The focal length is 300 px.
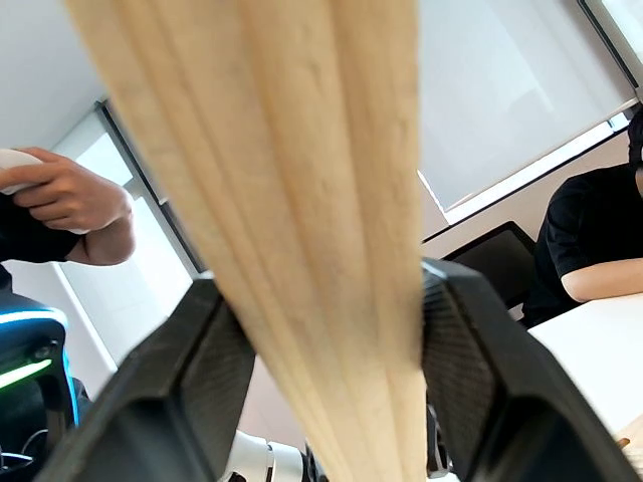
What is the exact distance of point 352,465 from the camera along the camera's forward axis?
105 millimetres

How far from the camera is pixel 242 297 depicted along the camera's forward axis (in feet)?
0.215

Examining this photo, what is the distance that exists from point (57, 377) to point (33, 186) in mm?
244

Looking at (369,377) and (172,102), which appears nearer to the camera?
(172,102)

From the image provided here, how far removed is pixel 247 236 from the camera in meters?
0.057

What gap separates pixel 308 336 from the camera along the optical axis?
2.78 inches

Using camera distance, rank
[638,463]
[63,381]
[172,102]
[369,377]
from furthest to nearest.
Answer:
[638,463] → [63,381] → [369,377] → [172,102]

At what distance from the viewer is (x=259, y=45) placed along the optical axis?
44 millimetres

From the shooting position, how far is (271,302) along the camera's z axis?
0.214 ft

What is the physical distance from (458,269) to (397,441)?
0.209ft

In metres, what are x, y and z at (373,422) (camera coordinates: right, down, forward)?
(0.013, 0.050, 0.090)

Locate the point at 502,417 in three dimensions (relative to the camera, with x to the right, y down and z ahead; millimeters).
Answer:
(30, 28, 52)

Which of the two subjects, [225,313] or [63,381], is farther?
[63,381]

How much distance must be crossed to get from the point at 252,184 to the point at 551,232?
1.011 meters

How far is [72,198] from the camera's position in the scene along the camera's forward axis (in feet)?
1.159

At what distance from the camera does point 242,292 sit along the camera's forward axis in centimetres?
6.5

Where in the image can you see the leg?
[302, 151]

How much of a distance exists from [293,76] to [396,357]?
66 millimetres
